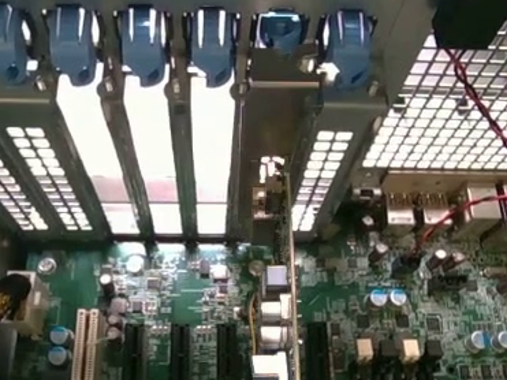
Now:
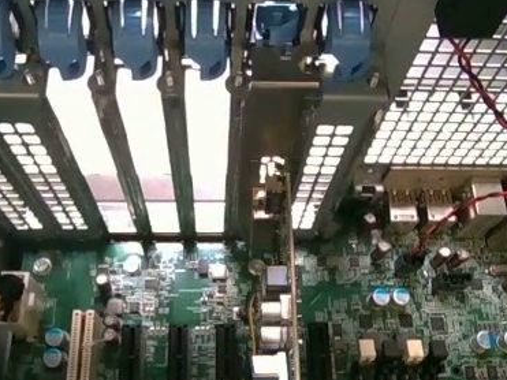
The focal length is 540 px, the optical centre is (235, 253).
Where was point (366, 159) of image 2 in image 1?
[365, 163]
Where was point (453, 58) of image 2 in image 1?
[449, 67]
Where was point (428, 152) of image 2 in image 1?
[425, 157]
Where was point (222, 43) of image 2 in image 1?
[227, 52]
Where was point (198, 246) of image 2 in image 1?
[200, 247]
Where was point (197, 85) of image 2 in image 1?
[202, 92]
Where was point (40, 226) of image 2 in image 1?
[45, 226]
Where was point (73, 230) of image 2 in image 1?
[77, 230]
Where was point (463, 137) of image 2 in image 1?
[459, 142]
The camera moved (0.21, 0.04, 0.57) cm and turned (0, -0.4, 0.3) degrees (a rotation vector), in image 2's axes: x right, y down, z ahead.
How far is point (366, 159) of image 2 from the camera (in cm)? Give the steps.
In image 1: (365, 163)
Lens distortion: small
With the camera's turn undone = (365, 163) rotated by (0, 0.4, -0.3) degrees = (369, 162)
Disparity in x = 369 - 366 = 3 px, too small to triangulate
Depth ~ 23.1 cm
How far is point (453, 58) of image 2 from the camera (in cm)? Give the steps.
In image 1: (449, 67)
Lens distortion: small
With the camera's turn undone = (449, 67) rotated by (0, 0.4, -0.3) degrees = (452, 65)
Disparity in y = 65 - 58 = 7 px, too small to triangulate
Depth ~ 17.2 cm
